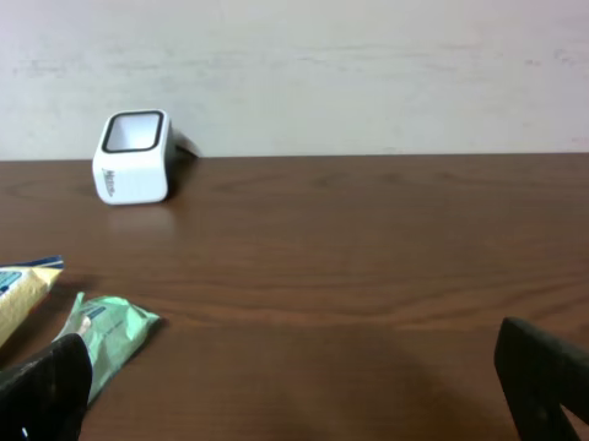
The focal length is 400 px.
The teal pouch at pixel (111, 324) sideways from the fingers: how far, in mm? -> Left by 126 mm
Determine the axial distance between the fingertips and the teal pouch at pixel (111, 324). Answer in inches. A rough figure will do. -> 6 in
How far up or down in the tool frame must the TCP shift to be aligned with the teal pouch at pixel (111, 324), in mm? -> Down by 118 mm
